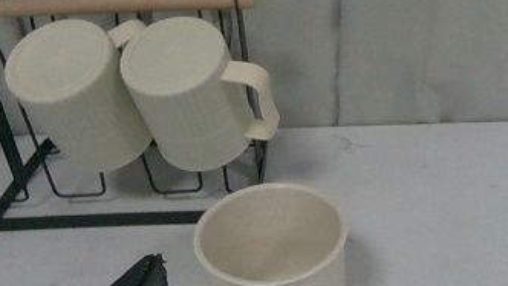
Looking at the image, how far left or right of the fingertips is the cup near (270, 240)?
a: 5.9 cm to the left
b: 5.9 cm to the right
a
sideways move needed to align with the small white mug near (61, 69)?
a: 19.8 cm to the right
b: 19.8 cm to the left
b
What's the approach-axis offset to the cup near (270, 240) from the fingertips?
a: 18.1 cm
b: 25.6 cm
b
